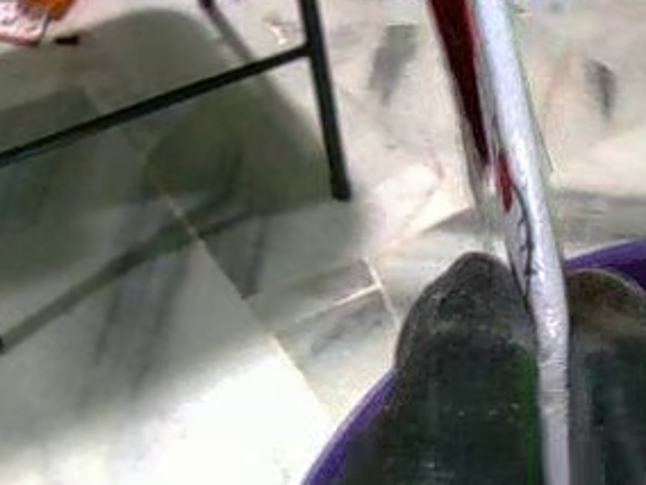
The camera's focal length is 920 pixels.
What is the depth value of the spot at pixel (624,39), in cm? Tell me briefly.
The estimated depth of the spot at pixel (624,39) from the camera is 129.2 cm.
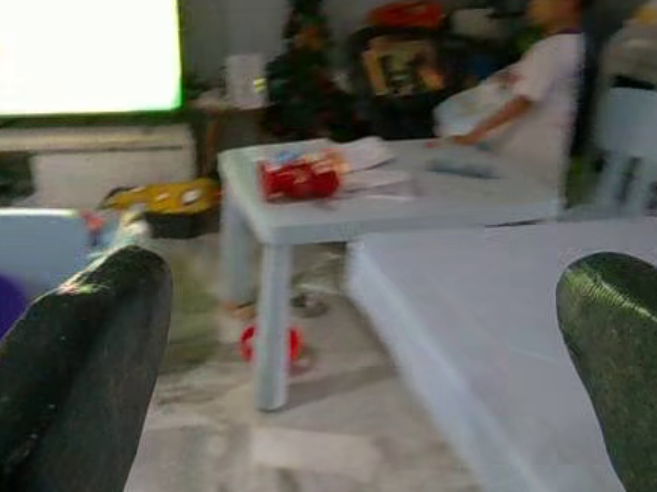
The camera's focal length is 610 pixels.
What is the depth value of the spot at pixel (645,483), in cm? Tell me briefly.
The estimated depth of the spot at pixel (645,483) from the camera is 8.0 cm.
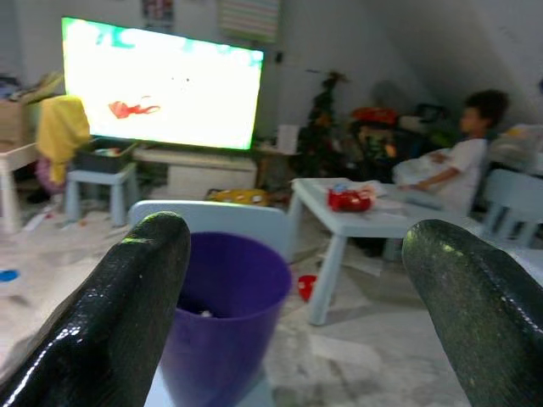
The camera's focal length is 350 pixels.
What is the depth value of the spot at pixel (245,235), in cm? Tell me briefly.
The estimated depth of the spot at pixel (245,235) from the camera is 90.2 cm.
